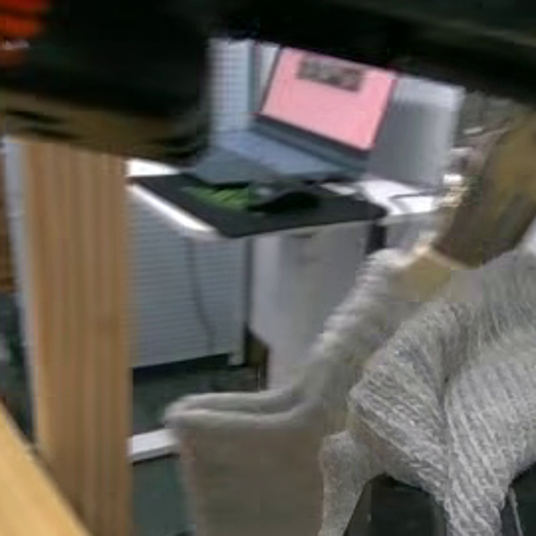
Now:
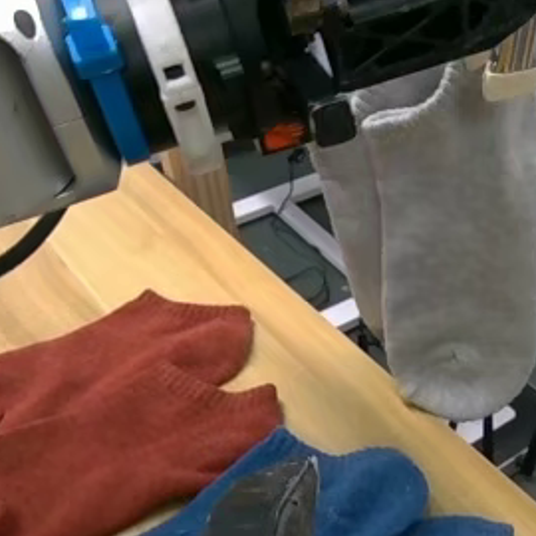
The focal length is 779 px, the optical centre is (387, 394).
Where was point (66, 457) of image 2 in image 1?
out of view
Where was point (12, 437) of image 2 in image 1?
out of view
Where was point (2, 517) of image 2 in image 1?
out of view
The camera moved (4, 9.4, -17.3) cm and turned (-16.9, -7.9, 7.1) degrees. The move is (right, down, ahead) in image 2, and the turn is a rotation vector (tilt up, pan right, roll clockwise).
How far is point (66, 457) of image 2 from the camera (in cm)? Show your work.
Same point in image 1: out of view, so can't triangulate
Depth ≈ 38.5 cm
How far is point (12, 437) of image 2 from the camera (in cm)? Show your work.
Same point in image 1: out of view, so can't triangulate
Depth ≈ 38.9 cm
